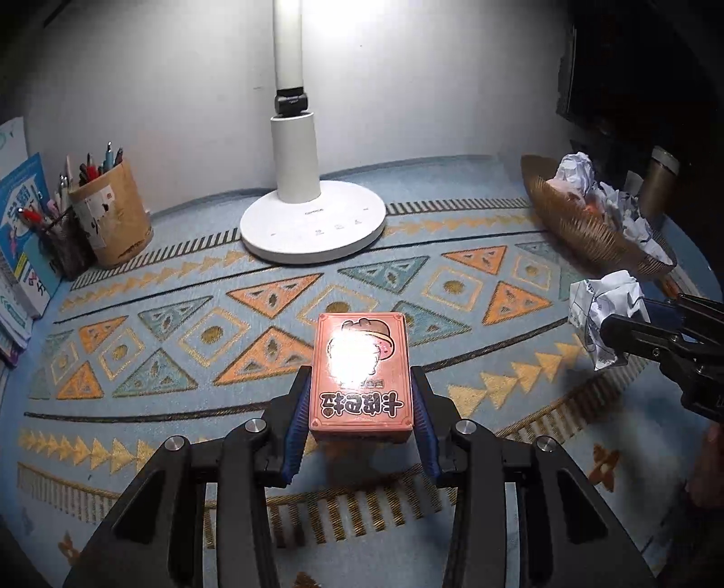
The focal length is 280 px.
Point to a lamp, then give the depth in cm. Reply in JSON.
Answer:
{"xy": [312, 226], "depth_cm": 26.0}

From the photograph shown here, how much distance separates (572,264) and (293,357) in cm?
31.7

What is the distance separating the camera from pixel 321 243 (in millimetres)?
241

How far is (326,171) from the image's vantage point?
35.4cm

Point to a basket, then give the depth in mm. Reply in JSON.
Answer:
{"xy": [588, 235], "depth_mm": 201}

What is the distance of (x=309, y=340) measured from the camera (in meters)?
0.19

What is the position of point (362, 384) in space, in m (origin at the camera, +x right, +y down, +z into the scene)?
(0.002, 0.033, 0.106)

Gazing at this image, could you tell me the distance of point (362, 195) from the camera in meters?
0.31

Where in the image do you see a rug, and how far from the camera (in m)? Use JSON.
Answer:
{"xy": [136, 362], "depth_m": 0.170}

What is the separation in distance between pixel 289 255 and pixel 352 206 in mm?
98

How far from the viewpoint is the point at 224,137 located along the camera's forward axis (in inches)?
11.02

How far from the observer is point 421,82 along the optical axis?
283 millimetres

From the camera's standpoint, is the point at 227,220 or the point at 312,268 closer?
the point at 312,268

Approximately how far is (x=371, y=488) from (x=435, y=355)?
0.10 m

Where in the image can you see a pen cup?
(113,217)

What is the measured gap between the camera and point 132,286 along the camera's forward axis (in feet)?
0.76

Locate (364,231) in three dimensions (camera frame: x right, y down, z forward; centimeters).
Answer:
(0.5, -6.6, 25.4)

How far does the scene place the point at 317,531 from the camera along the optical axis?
0.11 m

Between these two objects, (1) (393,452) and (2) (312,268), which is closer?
(1) (393,452)

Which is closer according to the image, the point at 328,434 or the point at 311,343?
the point at 328,434

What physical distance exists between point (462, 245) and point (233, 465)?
27.2cm
